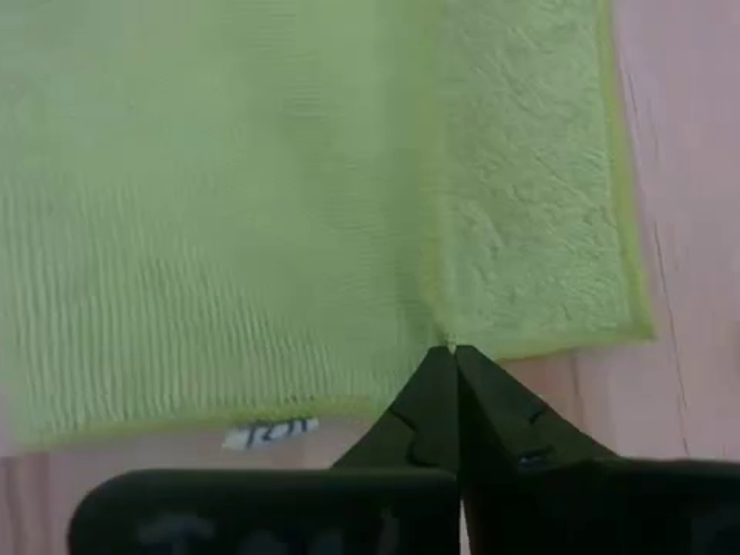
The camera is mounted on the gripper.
Query: Give the depth of pixel (648,435) relative to the camera.
Result: 14 centimetres
Query: Need depth of pixel (273,292) from the camera.
Result: 13 centimetres
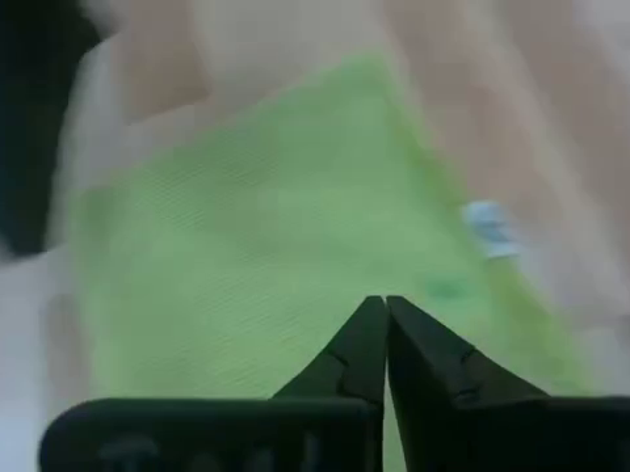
Query: Give the depth of pixel (4,63) relative to the camera.
Result: 11 centimetres
Query: Need depth of pixel (101,321) from the camera.
Result: 18 centimetres
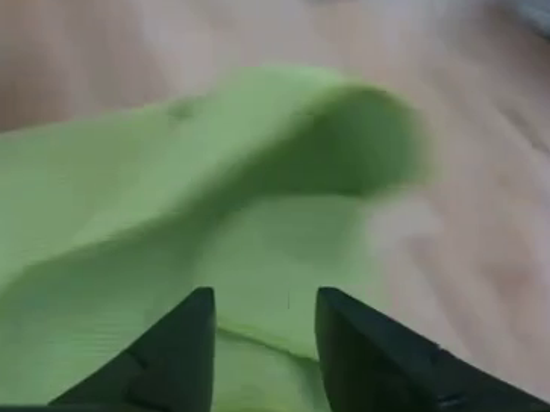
Query: Give the depth of pixel (496,264) relative to the camera.
Result: 22 centimetres
Query: Need depth of pixel (447,170) from the camera.
Result: 24 centimetres
